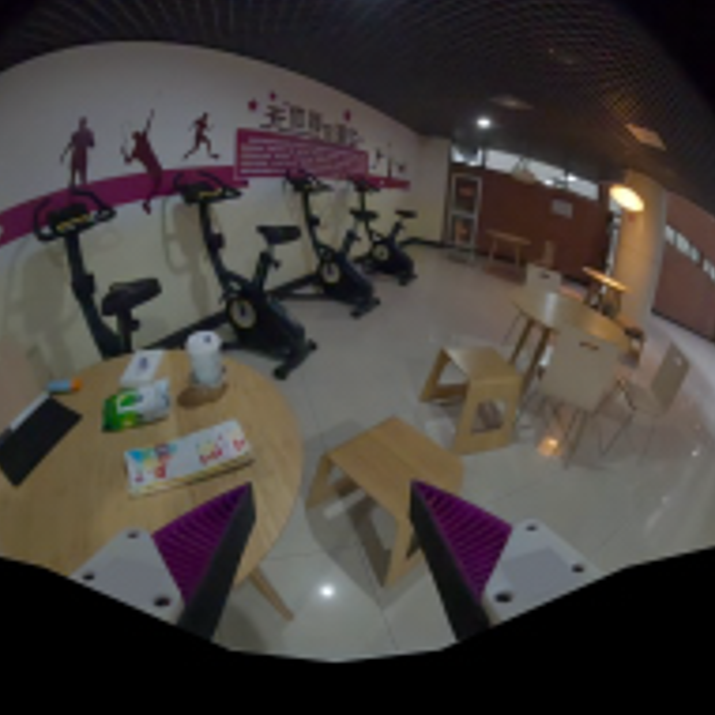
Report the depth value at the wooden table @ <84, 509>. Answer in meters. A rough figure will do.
approx. 0.43 meters
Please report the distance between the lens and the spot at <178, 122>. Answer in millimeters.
approx. 1768 millimeters
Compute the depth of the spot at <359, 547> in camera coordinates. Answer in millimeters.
approx. 1268 millimeters
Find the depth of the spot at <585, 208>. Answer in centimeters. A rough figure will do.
approx. 566 centimeters
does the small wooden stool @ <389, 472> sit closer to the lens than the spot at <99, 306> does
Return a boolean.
true
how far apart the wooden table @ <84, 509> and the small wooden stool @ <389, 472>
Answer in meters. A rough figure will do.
approx. 0.93 meters
